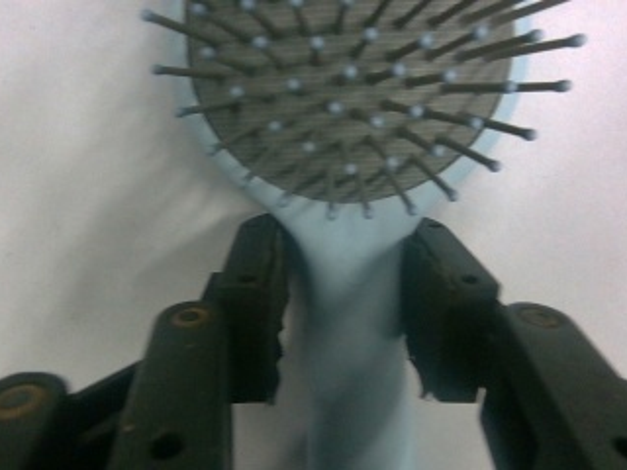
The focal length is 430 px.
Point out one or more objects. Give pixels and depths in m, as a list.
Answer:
- pale-blue plastic oval hairbrush [345,118]: 0.078 m

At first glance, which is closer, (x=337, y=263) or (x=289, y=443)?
(x=337, y=263)

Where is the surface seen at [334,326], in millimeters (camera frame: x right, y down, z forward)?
(4, 20, 92)

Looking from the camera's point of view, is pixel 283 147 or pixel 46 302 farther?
pixel 46 302

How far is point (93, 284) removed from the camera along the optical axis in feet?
0.359

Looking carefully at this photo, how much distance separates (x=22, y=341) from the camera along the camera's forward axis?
112mm

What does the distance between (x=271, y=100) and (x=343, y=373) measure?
5.9 cm

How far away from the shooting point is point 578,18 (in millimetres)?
101

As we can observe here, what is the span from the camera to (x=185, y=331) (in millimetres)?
65

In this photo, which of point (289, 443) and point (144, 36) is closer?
point (144, 36)

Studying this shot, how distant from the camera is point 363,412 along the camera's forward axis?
0.095 metres

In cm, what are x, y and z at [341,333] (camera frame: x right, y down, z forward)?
(0.6, 2.1, 9.2)

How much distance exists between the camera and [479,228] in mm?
111

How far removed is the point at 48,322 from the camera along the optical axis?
0.364 feet

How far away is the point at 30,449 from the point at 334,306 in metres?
0.058

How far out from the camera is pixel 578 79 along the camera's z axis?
104mm

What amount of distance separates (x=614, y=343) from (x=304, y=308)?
0.089m
